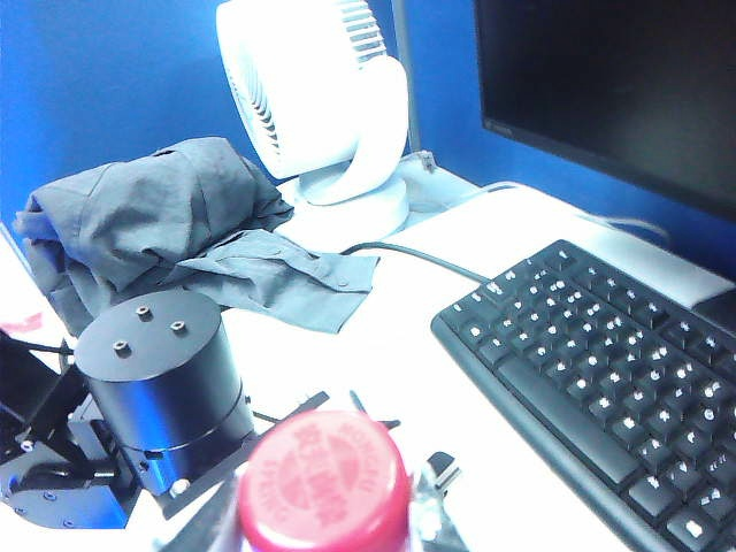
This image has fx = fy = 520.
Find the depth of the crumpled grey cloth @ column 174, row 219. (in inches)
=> 20 inches
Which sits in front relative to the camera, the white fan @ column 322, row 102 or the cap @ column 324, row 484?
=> The cap
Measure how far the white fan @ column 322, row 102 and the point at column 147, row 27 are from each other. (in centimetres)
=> 25 centimetres
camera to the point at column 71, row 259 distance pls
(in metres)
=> 0.51 metres
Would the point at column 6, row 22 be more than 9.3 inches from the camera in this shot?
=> Yes
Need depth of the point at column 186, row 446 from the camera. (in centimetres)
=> 24 centimetres
